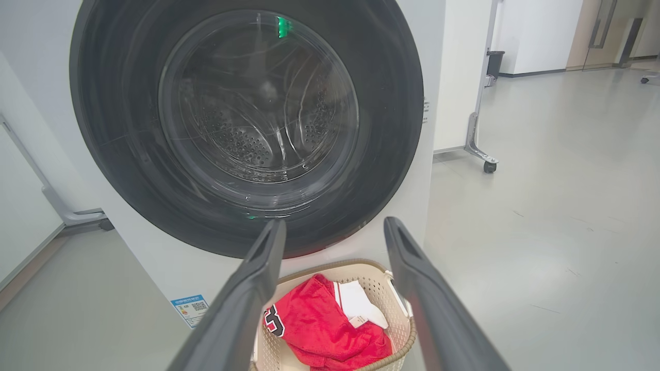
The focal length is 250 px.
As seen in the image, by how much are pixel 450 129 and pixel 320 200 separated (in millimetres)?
880

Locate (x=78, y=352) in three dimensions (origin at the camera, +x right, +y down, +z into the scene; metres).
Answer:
(-0.509, 0.312, 0.471)

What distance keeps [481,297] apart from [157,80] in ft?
2.744

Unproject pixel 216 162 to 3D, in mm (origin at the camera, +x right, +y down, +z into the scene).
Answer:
(-195, -60, 424)

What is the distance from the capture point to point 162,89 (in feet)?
1.120

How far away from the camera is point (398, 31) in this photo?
31.8cm

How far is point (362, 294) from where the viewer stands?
490mm

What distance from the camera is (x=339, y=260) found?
543 mm

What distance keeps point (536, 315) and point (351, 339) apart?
1.734ft

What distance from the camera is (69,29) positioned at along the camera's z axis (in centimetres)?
27.2

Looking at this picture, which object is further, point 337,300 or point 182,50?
point 337,300

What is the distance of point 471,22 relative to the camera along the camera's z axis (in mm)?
868

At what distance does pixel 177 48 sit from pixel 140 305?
576 millimetres

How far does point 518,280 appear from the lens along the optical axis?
0.717 m

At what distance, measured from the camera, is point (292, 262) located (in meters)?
0.517

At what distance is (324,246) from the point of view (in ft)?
1.507

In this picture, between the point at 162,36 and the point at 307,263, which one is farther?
the point at 307,263

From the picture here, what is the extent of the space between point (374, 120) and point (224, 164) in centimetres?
26.3

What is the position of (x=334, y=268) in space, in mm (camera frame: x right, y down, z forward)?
(6, 150, 530)

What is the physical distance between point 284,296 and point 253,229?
0.485ft

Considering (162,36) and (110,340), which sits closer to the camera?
(162,36)
